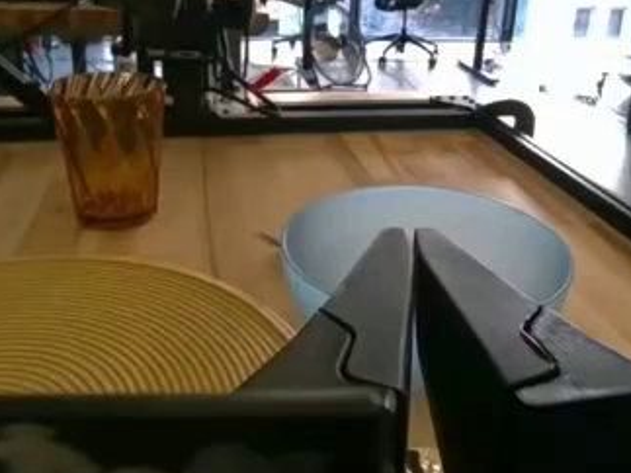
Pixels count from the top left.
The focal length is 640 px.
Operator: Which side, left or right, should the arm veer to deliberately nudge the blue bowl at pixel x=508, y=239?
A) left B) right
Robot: B
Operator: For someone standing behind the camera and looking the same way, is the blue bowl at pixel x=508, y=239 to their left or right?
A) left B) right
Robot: B
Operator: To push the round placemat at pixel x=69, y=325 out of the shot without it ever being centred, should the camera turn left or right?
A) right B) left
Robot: A
